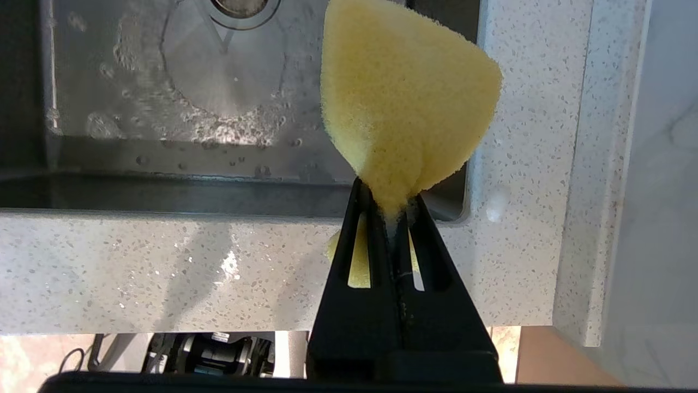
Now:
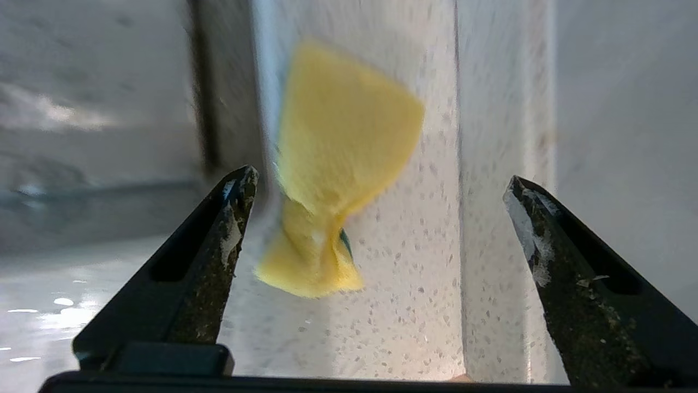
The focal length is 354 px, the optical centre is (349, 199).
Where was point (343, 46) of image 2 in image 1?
[511, 144]
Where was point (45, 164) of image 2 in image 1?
[310, 166]
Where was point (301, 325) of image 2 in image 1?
[467, 274]
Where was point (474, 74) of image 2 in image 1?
[582, 161]
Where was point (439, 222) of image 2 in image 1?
[548, 237]
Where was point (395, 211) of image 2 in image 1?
[524, 227]
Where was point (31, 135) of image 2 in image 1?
[306, 149]
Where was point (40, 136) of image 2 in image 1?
[309, 150]
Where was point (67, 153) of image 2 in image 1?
[321, 161]
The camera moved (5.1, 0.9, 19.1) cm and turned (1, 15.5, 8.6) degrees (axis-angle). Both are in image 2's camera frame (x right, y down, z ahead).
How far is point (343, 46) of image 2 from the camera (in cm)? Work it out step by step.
In image 1: (511, 144)
Lens distortion: small
Without the rotation = (511, 144) rotated by (-1, -15.5, -8.6) degrees = (397, 139)
Shift in y = 139 − 46 = 93 px
Pixels from centre = 139 − 199 = -60 px
Depth = (focal length × move down − pixels from centre × move ahead) ÷ shift = (354 × 0.9 − (-60) × 19.1) ÷ 93 = (318.6 − (-1146)) ÷ 93 = 1464.6 ÷ 93 = 15.7 cm
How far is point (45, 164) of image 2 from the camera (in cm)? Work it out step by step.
In image 1: (310, 166)
Lens distortion: small
Without the rotation = (310, 166) rotated by (-1, -15.5, -8.6) degrees = (203, 184)
Shift in x = 203 − 45 = 158 px
Pixels from centre = 203 − 349 = -146 px
Depth = (focal length × move right − pixels from centre × move ahead) ÷ shift = (354 × 5.1 − (-146) × 19.1) ÷ 158 = (1805.4 − (-2788.6)) ÷ 158 = 4594 ÷ 158 = 29.1 cm
